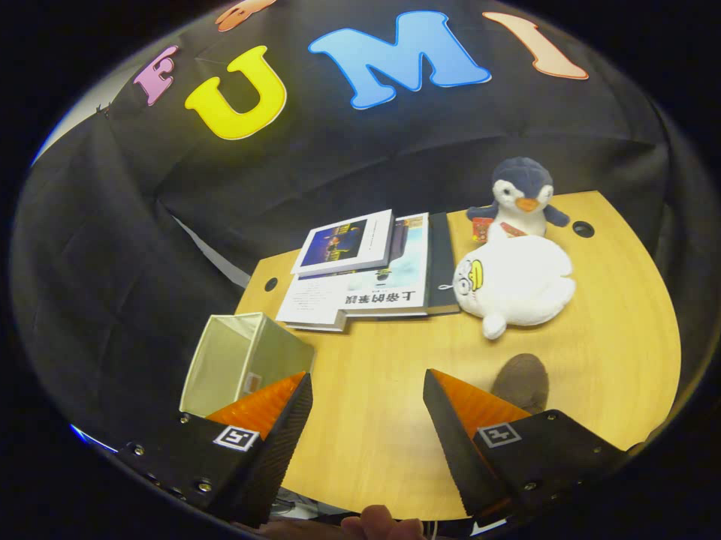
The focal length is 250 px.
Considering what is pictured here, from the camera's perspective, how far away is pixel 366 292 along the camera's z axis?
45.0 centimetres

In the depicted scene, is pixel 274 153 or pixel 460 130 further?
pixel 274 153

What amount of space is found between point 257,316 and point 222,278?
846 millimetres

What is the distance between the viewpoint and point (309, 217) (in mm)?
763

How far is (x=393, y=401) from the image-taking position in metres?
0.354

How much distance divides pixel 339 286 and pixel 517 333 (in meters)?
0.352

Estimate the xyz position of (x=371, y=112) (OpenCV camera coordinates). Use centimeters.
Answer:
(2.1, -42.3, 46.5)

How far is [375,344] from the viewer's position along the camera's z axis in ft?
1.475

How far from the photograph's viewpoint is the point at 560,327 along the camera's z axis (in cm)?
29.6

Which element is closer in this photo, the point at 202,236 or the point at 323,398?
the point at 323,398

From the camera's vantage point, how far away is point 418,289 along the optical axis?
39.8cm

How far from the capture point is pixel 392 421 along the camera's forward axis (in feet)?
1.077

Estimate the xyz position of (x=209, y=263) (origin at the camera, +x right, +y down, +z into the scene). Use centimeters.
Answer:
(-72.5, -4.2, 102.6)

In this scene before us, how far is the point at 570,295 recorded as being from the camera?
0.837 ft

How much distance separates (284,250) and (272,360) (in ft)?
2.005

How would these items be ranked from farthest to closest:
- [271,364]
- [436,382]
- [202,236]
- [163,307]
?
[202,236]
[163,307]
[271,364]
[436,382]

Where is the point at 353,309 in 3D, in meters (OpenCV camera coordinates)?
(-0.013, 0.081, 0.439)

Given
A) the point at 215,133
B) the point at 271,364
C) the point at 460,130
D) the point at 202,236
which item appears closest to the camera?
the point at 271,364

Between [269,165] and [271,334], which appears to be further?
[269,165]

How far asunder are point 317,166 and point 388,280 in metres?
0.419

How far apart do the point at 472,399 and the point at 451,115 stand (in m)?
0.595

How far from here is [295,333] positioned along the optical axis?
0.562 m

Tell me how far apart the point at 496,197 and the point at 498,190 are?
19mm
